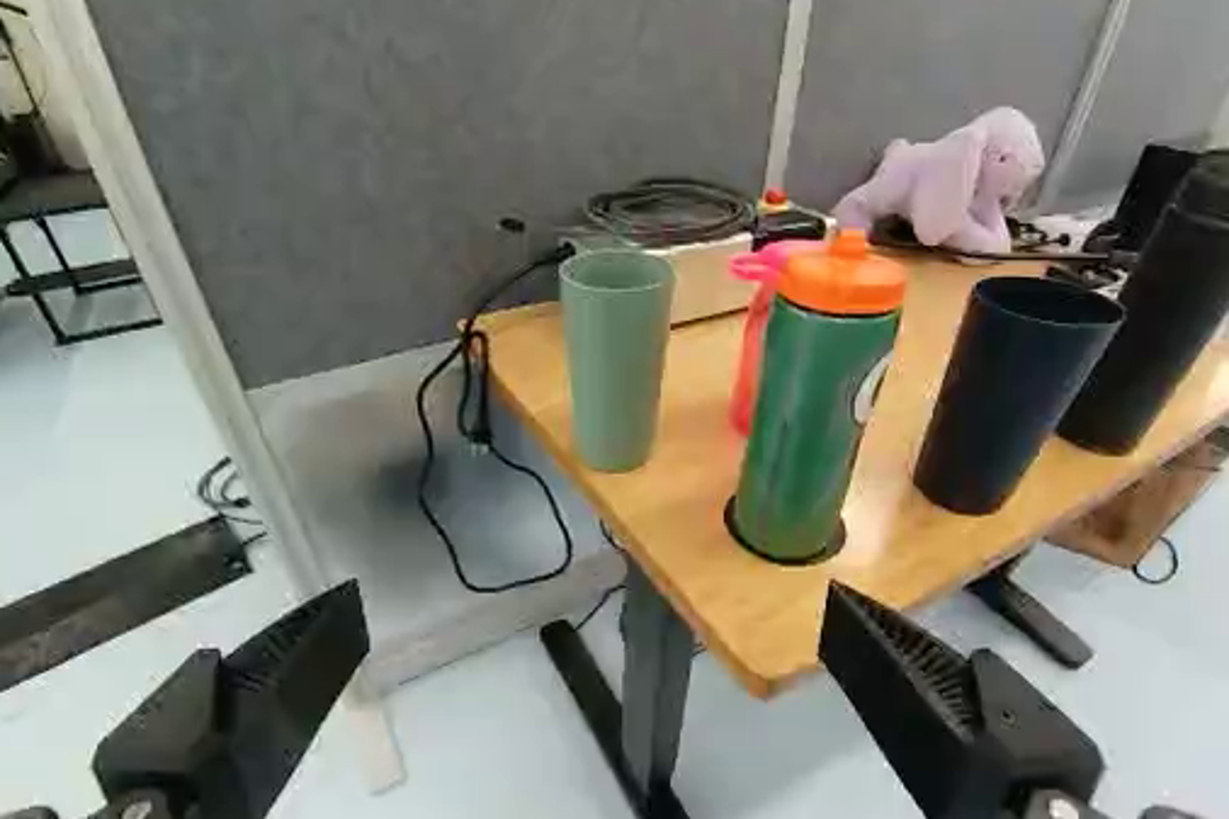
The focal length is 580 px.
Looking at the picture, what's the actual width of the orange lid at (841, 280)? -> 6.3 cm
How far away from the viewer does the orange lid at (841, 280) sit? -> 30.4 cm
